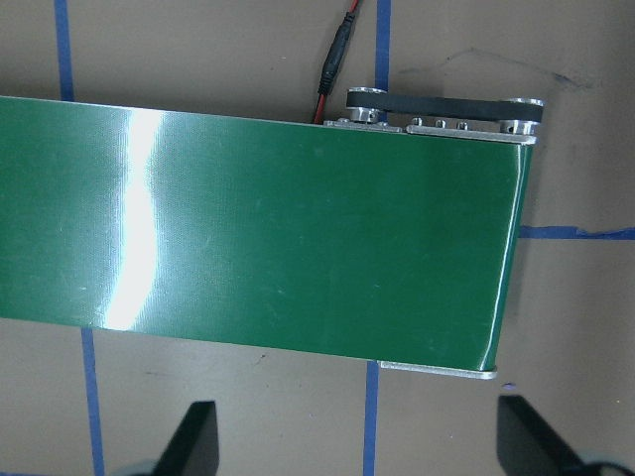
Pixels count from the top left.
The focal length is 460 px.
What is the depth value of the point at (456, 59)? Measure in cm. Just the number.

34.1

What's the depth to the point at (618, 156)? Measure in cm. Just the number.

35.0

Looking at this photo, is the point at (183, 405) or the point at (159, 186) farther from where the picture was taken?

point at (183, 405)

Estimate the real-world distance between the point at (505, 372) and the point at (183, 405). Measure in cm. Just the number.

28.0

